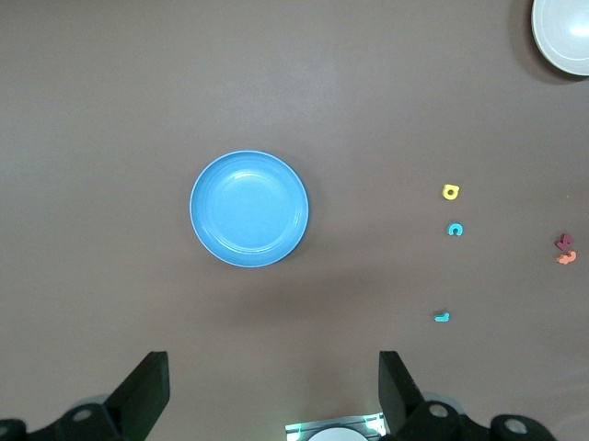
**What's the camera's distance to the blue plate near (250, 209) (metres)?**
In camera coordinates, the blue plate near (250, 209) has a depth of 0.612m.

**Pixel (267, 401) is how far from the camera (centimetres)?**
Pixel (267, 401) is at a depth of 68.9cm.

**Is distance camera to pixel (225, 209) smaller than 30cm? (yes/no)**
No

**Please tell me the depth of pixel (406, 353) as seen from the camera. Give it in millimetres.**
From where the picture was taken, pixel (406, 353) is about 671mm away.

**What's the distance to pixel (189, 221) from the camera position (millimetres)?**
Pixel (189, 221) lies at roughly 622mm from the camera.

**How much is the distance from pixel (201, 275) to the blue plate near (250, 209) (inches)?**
A string stretched from pixel (201, 275) to the blue plate near (250, 209) would measure 6.0in.

